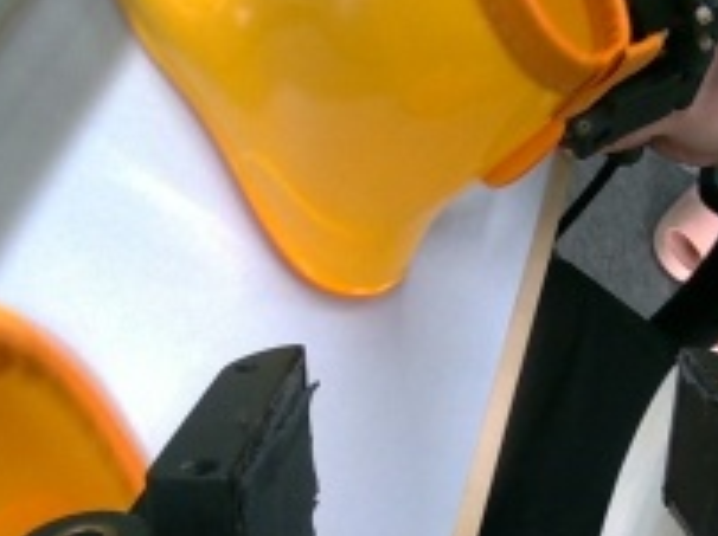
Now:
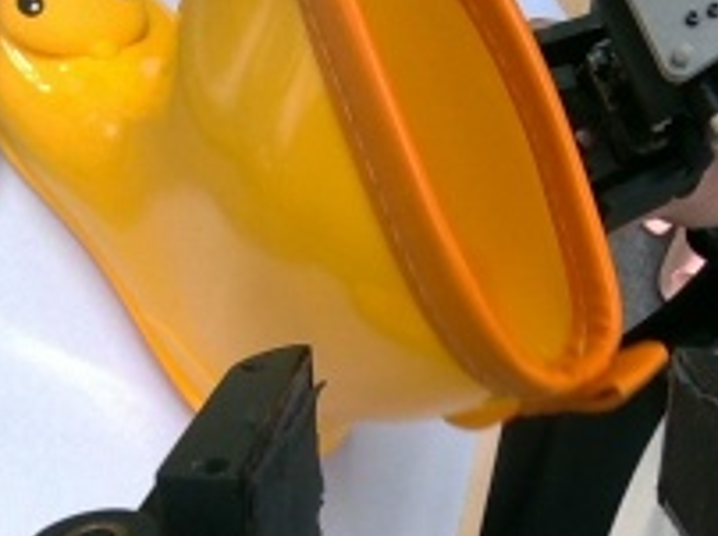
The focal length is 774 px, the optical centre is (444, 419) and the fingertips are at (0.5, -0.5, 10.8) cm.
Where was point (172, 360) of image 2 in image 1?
[261, 203]
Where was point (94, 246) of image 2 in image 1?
[205, 108]
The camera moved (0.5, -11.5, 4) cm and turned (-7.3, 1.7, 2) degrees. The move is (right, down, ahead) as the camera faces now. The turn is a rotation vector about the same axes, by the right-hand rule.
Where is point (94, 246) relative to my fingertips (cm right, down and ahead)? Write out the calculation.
In image 1: (205, 108)
Lens distortion: small
Without the rotation = (205, 108) rotated by (7.3, -1.7, -2) degrees = (150, -8)
Shift in y = -8 - 246 = -254 px
Pixels from centre = -8 - 419 = -427 px
Depth = (focal length * move down - pixels from centre * move ahead) / shift = (774 * (-11.5) - (-427) * 4) / (-254) = (-8901 - (-1708)) / (-254) = -7193 / (-254) = 28.3 cm
Right of the camera = (x - centre x) * depth / focal length = (94 - 444) * 28.3 / 774 = -12.8 cm
Down from the camera = (y - centre y) * depth / focal length = (246 - 419) * 28.3 / 774 = -6.3 cm
Offset = (right, down, depth) - fingertips = (-12.8, -6.3, 28.3) - (0.5, -0.5, 10.8) = (-13.3, -5.8, 17.5) cm
Would closing now pinch that exact spot? no
